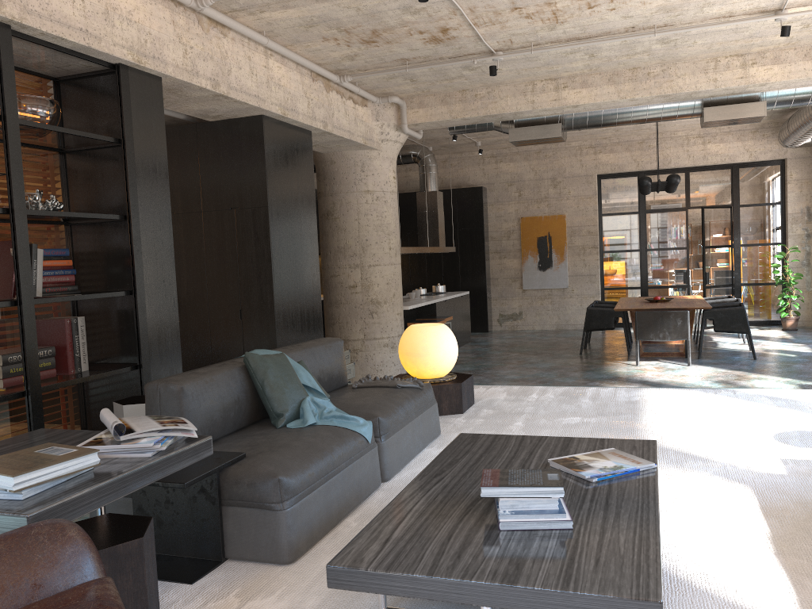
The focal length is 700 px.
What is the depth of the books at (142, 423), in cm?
252.5
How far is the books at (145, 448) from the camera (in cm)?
247.2
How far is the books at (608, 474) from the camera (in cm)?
276.1
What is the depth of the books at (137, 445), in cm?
245.7
